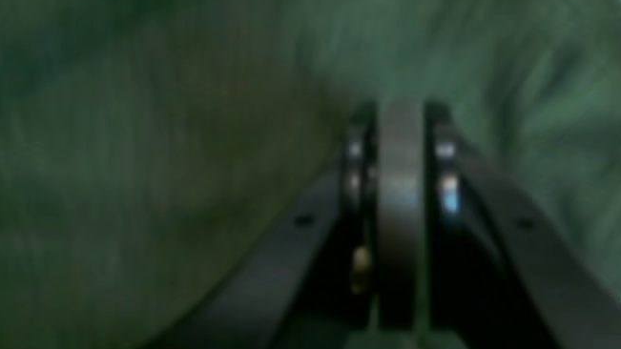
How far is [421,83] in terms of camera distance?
0.159 m

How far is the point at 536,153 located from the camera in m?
0.164

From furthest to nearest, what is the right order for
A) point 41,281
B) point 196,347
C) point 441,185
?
point 41,281, point 441,185, point 196,347

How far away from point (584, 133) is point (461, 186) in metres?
0.101

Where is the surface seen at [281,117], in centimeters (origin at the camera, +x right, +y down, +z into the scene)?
(-0.8, -1.7, 16.0)

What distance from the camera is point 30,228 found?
0.157 m

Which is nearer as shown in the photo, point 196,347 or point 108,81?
point 196,347

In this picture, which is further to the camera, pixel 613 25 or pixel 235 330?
pixel 613 25

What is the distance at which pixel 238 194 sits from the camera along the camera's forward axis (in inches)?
6.33

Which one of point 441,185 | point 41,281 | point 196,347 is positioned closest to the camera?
point 196,347

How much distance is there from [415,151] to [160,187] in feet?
0.296

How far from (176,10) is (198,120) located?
0.031 m

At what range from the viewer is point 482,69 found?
6.29 inches

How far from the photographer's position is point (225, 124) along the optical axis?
16.0 cm

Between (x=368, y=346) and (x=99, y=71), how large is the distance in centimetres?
11.1

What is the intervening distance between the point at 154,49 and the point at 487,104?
0.328 ft

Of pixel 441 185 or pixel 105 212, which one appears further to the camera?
pixel 105 212

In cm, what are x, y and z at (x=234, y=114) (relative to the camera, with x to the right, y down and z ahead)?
(-2.1, -1.7, 16.0)

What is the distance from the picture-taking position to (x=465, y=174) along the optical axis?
0.092 metres

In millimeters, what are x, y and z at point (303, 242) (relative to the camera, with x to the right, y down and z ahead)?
(-1, 10, 81)

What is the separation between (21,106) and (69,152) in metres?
0.017

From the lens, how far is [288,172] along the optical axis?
16.1 cm

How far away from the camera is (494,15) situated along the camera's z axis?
0.159m
